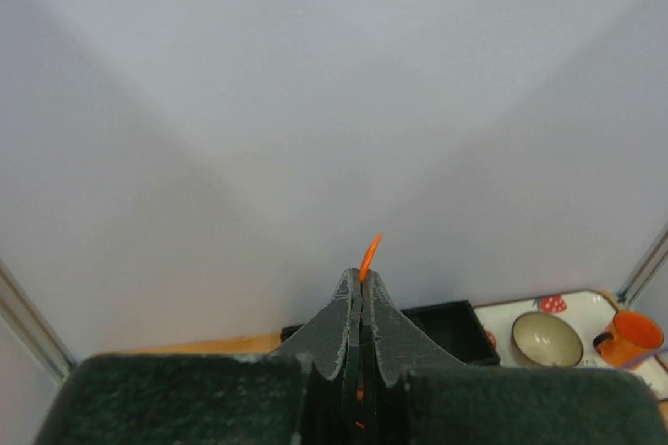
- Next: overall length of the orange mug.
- Roughly 11.7 centimeters.
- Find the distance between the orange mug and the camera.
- The depth is 78.3 centimeters.
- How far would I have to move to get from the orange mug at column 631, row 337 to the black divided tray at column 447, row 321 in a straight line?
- About 35.2 centimeters.
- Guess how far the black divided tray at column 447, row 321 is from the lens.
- It's roughly 85.1 centimeters from the lens.
